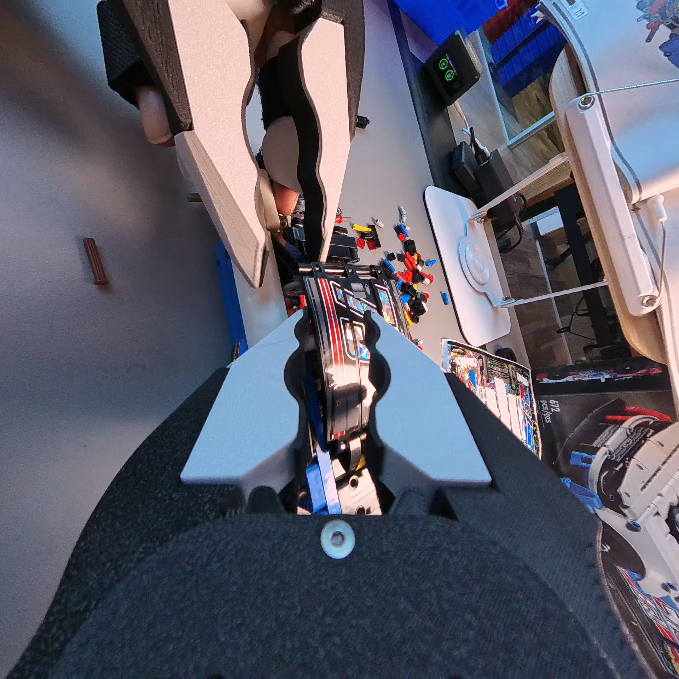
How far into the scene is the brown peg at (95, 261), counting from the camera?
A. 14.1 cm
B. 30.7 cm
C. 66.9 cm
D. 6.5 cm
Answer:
A
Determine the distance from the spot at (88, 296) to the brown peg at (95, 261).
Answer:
1.8 cm.
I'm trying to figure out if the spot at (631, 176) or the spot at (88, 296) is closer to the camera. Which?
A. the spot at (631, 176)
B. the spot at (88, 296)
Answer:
B
